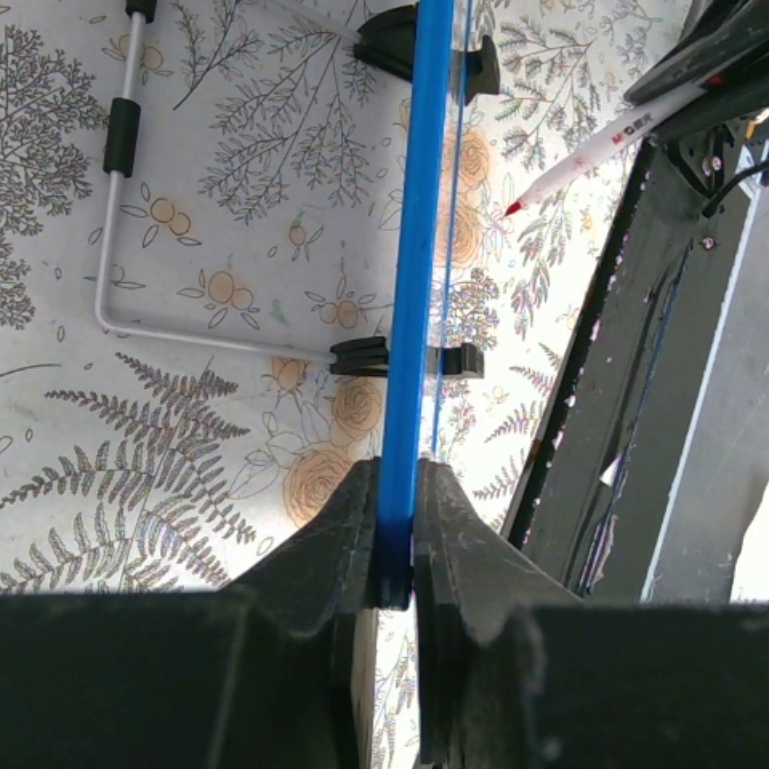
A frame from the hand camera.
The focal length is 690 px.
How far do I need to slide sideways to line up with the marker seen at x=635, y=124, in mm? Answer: Right by 78 mm.
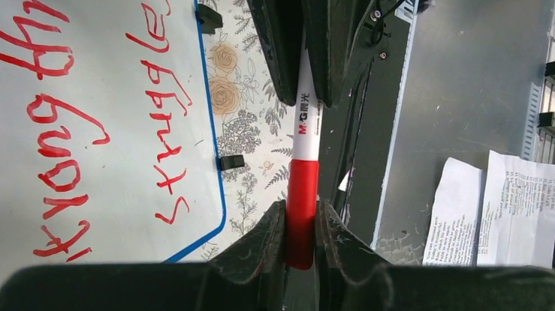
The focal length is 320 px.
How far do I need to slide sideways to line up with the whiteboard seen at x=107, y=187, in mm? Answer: Left by 114 mm.
